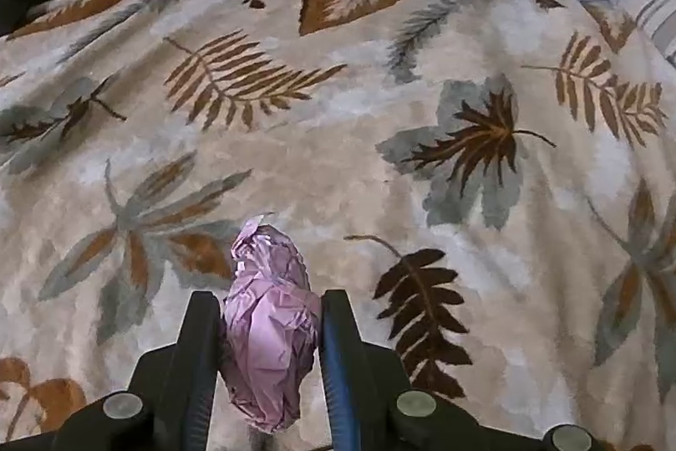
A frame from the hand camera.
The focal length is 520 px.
How far should the jaws open to grab the crumpled pink wrapper located at 271,336, in millimeters? Tell me briefly.

Best guess: 21 mm.

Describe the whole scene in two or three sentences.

A black two-fingered gripper reaches in from the bottom of the view with a crumpled pink wrapper between its fingers. Beneath it is a beige fabric printed with brown, orange and grey-green leaves. The fabric is slightly wrinkled and fills most of the view.

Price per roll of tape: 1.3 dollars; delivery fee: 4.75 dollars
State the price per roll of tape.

The price per roll of tape is 1.3 dollars.

How far from the crumpled pink wrapper located at 271,336 is the leaf-patterned bedspread located at 104,135, in millimeters? Tell me briefly.

Just about 353 mm.

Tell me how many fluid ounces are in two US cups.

16 fluid ounces

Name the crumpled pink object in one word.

Wrapper

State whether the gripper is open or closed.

Partly open, around an object

